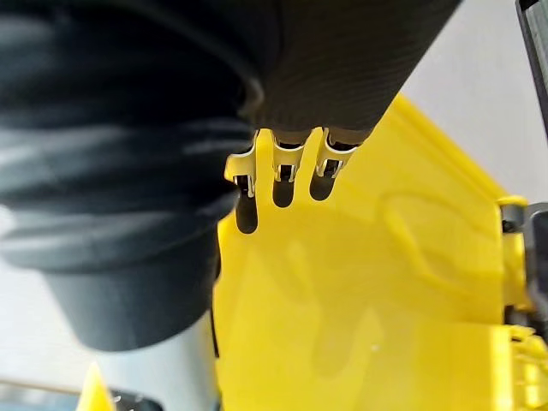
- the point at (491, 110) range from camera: 38.8 cm
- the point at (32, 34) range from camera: 3.4 cm
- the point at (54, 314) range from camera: 14.5 cm
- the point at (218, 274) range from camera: 8.7 cm
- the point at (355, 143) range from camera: 10.9 cm
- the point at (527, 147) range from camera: 41.4 cm
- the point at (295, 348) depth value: 19.2 cm
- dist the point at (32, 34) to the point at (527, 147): 60.1 cm
